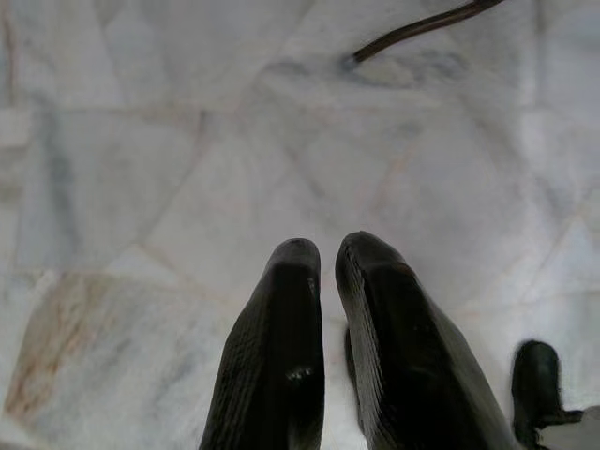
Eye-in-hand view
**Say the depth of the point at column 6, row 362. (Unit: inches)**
about 27.0 inches

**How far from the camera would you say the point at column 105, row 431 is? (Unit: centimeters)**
about 66.0 centimeters

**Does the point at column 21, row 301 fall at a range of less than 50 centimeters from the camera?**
no

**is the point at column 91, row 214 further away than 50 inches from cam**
no

